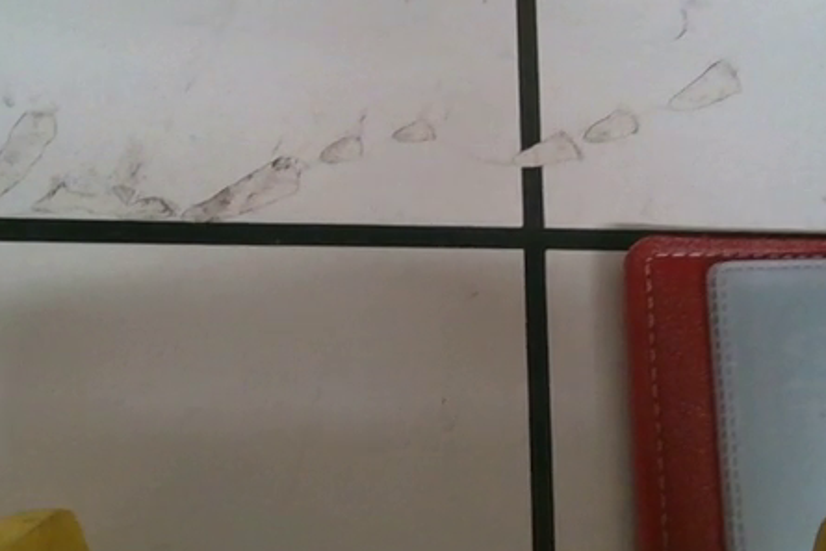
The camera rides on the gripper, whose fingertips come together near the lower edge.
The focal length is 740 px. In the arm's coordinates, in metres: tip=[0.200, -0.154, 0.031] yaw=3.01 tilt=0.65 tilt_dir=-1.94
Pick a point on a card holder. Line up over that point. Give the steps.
Card holder: pixel (674, 483)
Going straight down, the gripper lands at: (420, 519)
Offset right in the image ~ 0.042 m
Offset up in the image ~ 0.007 m
Image right, in the arm's axes = (cos(yaw), sin(yaw)) = (cos(3.01), sin(3.01)) = (-0.991, 0.131)
Image up, in the arm's axes = (-sin(yaw), cos(yaw)) = (-0.131, -0.991)
Move = offset right * image right + offset up * image up = 0.042 * (-0.991, 0.131) + 0.007 * (-0.131, -0.991) = (-0.043, -0.001) m
Target = tip + move = (0.200, -0.154) + (-0.043, -0.001) = (0.157, -0.155) m
Distance to move = sqrt((-0.043)**2 + (-0.001)**2) = 0.043 m
Lined up before the move (within 0.02 m)? 0.043 >= 0.02, so no
